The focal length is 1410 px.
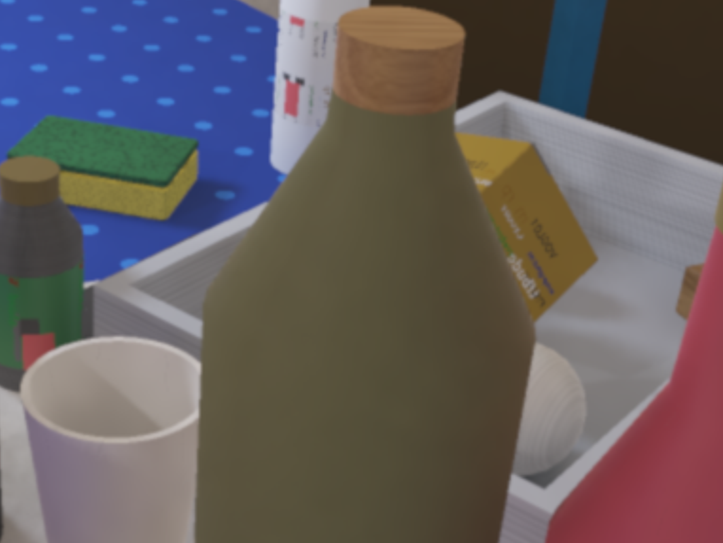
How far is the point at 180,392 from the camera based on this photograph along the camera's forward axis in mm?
588

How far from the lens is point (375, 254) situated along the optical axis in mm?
332

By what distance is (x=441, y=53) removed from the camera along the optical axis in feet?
1.064

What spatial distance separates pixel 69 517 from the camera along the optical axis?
554mm

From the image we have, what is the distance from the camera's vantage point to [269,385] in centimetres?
33.8

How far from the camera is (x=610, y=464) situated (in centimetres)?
35.7

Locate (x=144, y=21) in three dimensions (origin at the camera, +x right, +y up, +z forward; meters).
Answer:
(-0.192, 0.221, 1.250)

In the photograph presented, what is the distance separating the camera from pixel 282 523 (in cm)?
35.4

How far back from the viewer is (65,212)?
27.74 inches

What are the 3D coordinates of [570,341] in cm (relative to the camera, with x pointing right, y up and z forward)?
(12.2, -4.1, 82.0)

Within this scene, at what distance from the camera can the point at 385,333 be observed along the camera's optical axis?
0.332 m

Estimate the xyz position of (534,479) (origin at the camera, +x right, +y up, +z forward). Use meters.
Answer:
(0.086, -0.104, 0.698)
